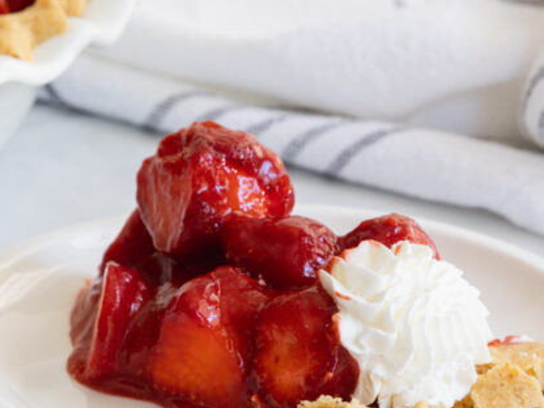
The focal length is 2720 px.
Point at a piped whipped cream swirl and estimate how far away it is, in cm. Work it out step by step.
Position in the image: (408, 324)
Edges: (355, 247), (460, 398)
Span in pixels = sqrt((460 - 355)**2 + (398 - 247)**2) = 184 px
Physical span ~ 4.9 cm
Depth = focal length * physical span / span in pixels = 2720 * 4.9 / 184 = 72.4 cm
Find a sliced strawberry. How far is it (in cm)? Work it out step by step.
Position in the image: (208, 186)
Edges: (141, 212), (279, 158)
Span in pixels = sqrt((279 - 141)**2 + (212 - 158)**2) = 148 px
Physical span ~ 4.2 cm
Depth = focal length * physical span / span in pixels = 2720 * 4.2 / 148 = 77.2 cm
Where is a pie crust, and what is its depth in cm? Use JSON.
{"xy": [50, 3], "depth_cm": 88.4}
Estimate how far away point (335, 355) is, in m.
0.730
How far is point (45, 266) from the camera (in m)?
0.826
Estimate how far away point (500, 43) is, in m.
0.962
